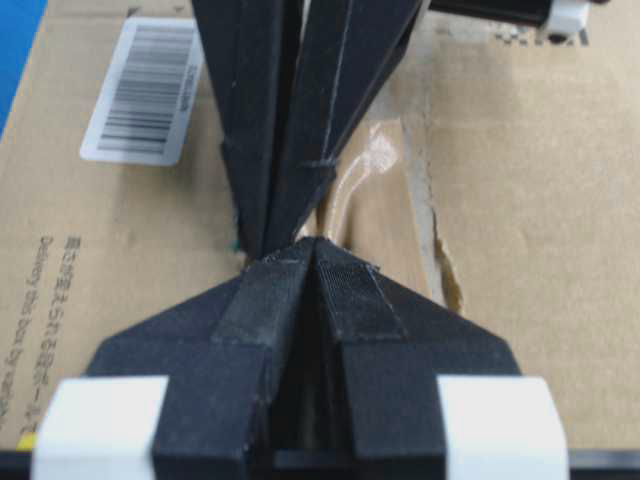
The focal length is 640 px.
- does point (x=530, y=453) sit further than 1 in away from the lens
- Yes
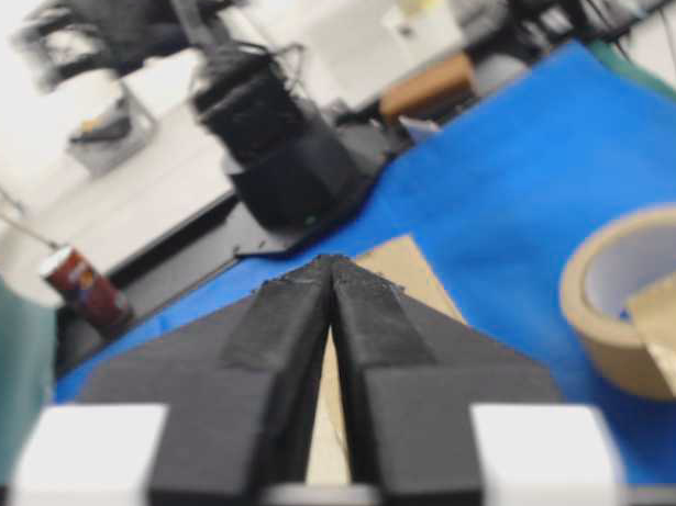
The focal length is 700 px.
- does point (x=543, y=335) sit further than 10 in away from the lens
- Yes
